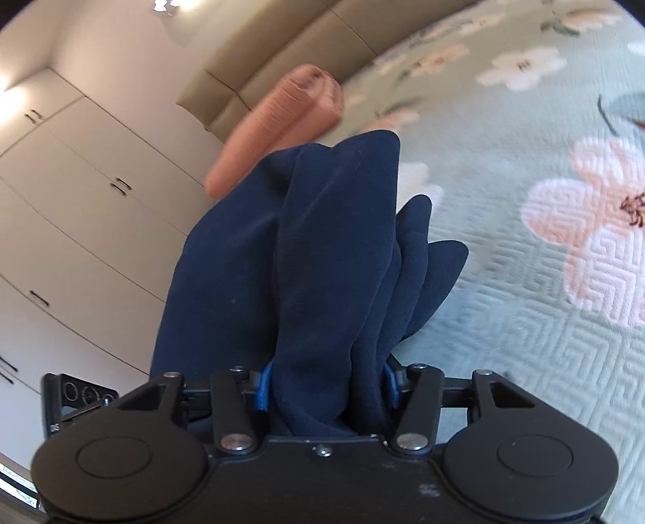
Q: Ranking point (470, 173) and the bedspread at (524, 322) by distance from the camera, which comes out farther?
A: point (470, 173)
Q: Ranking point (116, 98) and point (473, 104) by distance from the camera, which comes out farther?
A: point (116, 98)
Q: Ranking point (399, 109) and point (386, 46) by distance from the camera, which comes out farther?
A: point (386, 46)
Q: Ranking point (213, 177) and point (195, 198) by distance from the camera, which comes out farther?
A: point (195, 198)
